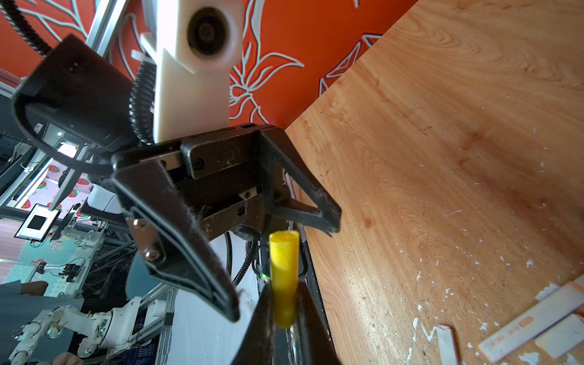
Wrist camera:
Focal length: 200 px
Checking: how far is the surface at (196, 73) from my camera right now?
approximately 0.118 meters

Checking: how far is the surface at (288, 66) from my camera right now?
approximately 0.523 meters

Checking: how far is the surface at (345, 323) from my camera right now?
approximately 0.283 meters

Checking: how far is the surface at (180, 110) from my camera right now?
approximately 0.122 meters

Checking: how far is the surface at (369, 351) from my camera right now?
approximately 0.253 meters

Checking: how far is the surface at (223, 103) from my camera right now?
approximately 0.137 meters

